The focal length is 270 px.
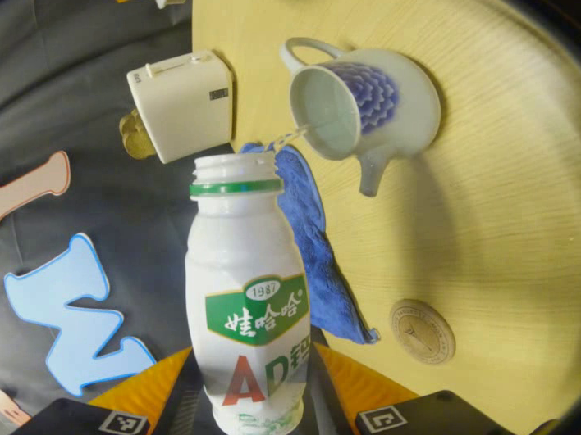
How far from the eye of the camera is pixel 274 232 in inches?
3.67

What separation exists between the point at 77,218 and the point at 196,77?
15.02 inches

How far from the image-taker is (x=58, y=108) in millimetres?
397

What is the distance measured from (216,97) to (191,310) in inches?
14.78

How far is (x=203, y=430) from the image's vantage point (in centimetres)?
36.2

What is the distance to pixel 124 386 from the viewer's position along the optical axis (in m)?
0.069

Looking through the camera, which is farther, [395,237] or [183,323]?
[183,323]

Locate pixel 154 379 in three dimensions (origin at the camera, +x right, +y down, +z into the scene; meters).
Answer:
(-0.056, 0.081, 0.080)

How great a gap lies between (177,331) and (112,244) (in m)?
0.227

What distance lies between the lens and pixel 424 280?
23.1 centimetres

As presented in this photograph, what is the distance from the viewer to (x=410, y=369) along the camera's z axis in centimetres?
28.2

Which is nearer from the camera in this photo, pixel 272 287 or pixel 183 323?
pixel 272 287

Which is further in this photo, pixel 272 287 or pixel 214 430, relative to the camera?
pixel 214 430

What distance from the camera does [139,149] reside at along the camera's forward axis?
1.295 ft

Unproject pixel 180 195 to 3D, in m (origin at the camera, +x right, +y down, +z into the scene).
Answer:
(-0.214, -0.052, 0.472)

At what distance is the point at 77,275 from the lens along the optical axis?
356 mm

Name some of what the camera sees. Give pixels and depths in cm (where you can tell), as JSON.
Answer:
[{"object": "white water bottle", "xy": [247, 297]}, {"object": "round brown coaster", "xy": [422, 332], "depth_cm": 24.5}, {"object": "open white-and-blue teapot", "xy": [364, 106]}]

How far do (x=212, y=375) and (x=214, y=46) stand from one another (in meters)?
0.551
